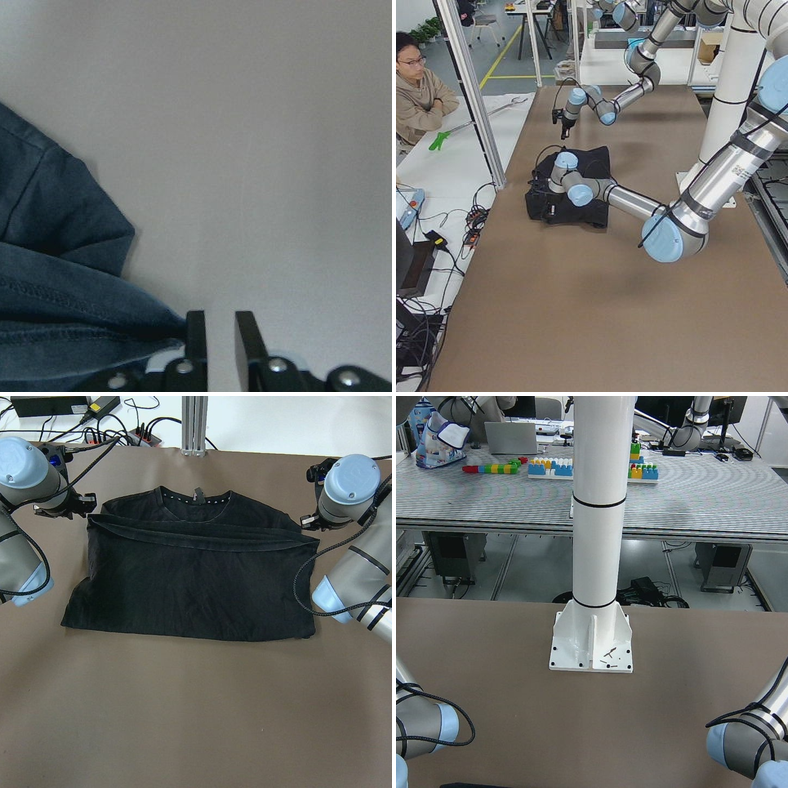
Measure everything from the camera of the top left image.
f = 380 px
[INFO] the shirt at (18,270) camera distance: 18.8 centimeters
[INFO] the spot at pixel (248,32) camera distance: 26.6 centimeters
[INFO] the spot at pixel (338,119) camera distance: 27.3 centimeters
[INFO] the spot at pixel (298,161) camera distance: 25.7 centimeters
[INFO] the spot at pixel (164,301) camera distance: 21.2 centimeters
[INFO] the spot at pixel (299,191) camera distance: 25.2 centimeters
